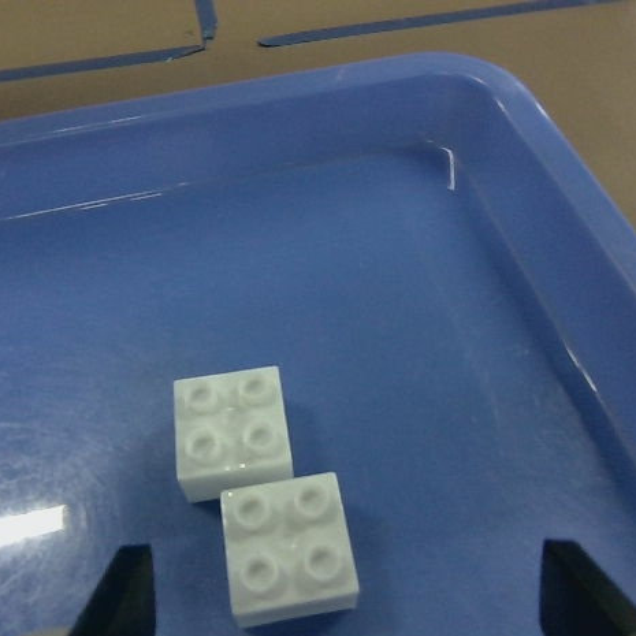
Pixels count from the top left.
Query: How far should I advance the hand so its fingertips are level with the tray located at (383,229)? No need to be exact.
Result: 10 cm forward.
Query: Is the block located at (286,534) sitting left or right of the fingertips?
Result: I'm going with left.
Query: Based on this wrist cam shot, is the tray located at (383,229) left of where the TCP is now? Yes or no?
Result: No
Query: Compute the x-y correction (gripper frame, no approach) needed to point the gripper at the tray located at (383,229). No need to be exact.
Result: You'd move 2 cm right and 9 cm up.
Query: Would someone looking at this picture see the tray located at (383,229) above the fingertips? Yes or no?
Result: Yes.
